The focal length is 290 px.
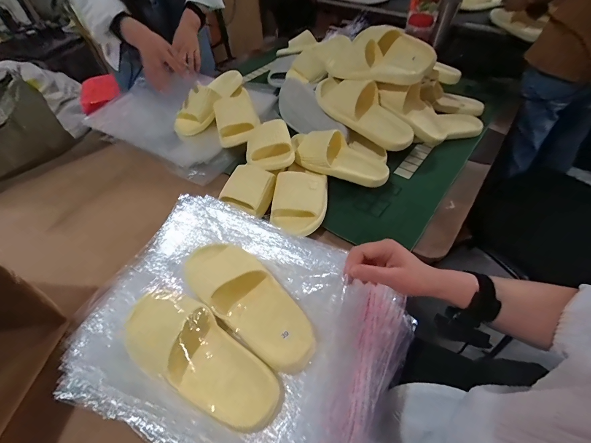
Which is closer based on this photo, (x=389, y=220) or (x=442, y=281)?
(x=442, y=281)

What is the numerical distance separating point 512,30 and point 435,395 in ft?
4.406

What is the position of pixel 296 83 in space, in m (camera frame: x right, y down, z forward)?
(0.004, -0.368, 0.767)

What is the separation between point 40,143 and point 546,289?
1212 mm

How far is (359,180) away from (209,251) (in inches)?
13.71

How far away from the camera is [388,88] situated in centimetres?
70.6

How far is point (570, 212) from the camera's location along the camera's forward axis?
3.793 ft

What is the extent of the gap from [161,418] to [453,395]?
0.460m

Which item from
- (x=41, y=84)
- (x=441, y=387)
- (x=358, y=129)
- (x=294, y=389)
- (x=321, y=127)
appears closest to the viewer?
(x=294, y=389)

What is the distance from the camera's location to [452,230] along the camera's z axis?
1.928 ft

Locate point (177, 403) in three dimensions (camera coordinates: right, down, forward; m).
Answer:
(-0.153, 0.235, 0.373)

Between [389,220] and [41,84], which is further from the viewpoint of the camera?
[41,84]

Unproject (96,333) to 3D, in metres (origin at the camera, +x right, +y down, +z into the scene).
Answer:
(-0.293, 0.165, 0.425)

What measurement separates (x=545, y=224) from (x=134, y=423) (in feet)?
4.926

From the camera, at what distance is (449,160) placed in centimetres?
75.6

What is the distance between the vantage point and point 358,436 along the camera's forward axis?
355 mm

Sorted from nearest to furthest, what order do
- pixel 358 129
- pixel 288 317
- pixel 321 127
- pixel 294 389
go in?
pixel 294 389 → pixel 288 317 → pixel 358 129 → pixel 321 127

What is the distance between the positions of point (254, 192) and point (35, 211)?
525mm

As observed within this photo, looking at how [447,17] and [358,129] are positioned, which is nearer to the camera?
[358,129]

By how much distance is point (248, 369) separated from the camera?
37.9 centimetres

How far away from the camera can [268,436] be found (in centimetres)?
35.2

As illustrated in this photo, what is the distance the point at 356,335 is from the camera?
432 mm

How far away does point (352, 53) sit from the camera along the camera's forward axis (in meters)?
0.687
